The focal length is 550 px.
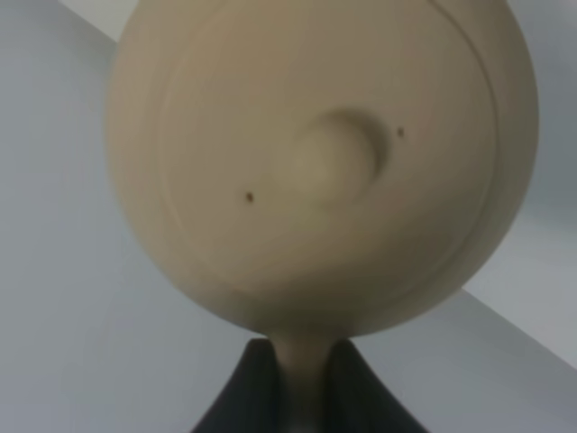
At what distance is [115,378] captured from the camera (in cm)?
36.5

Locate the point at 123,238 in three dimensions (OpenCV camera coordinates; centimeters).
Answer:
(-11.7, 1.3, 37.8)

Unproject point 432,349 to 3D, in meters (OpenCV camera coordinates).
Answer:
(0.093, 0.087, 0.369)

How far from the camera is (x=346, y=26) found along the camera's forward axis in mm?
90

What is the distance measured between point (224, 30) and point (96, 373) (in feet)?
1.07

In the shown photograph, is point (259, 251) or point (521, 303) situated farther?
point (521, 303)

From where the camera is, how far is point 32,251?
369 mm

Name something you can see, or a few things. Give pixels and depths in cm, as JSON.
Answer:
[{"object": "lidded teapot", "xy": [325, 162], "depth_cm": 9.4}]

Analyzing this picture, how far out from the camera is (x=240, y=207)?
3.97 inches

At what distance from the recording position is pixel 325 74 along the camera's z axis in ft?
0.30

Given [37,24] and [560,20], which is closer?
[560,20]

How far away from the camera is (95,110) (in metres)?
0.39

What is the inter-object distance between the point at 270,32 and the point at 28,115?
34.3 cm

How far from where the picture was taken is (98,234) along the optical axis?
0.38m

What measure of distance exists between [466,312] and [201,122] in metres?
0.31

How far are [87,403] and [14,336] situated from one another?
6.4 centimetres

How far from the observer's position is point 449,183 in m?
0.10

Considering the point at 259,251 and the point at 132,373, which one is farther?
the point at 132,373
